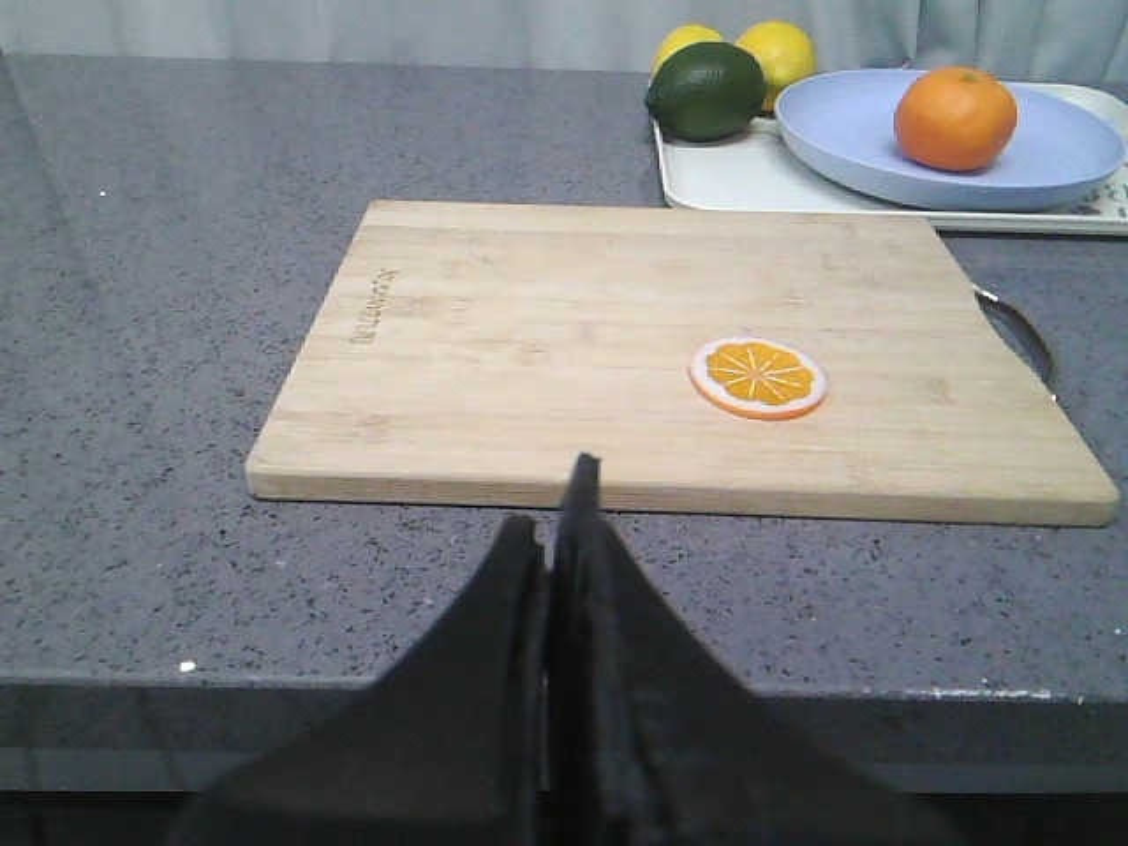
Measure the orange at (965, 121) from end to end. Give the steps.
True size ≈ 7.1 cm
Endpoints: (901, 100), (1010, 136)
Size in the image = sqrt((1010 - 901)^2 + (136 - 100)^2) = 115 px
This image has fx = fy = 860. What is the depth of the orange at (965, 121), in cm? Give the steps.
Depth = focal length * true size / size in the image = 860 * 7.1 / 115 = 53.1 cm
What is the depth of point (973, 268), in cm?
49.8
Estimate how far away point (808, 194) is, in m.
0.576
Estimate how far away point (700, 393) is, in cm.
36.9
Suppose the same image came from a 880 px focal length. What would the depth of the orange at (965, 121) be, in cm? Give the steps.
Depth = focal length * true size / size in the image = 880 * 7.1 / 115 = 54.3 cm
